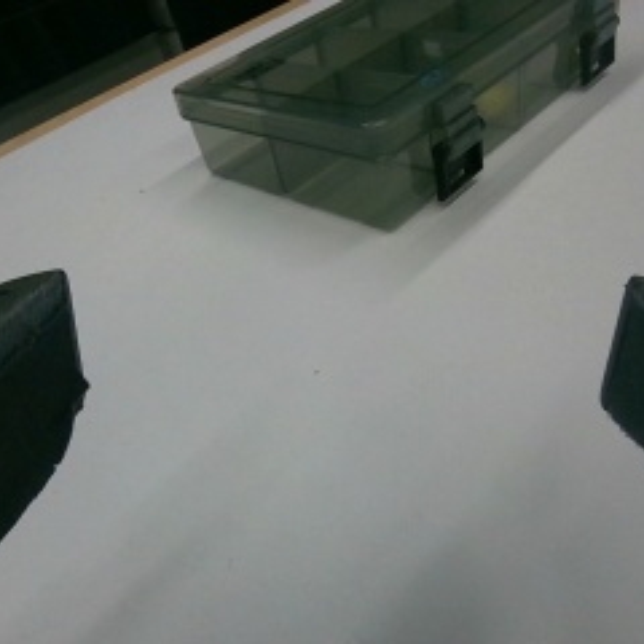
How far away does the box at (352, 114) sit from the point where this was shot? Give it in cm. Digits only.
21.4

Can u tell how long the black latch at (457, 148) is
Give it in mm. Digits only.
40

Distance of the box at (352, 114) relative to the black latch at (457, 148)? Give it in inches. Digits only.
1.7

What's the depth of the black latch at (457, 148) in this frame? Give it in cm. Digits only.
22.4

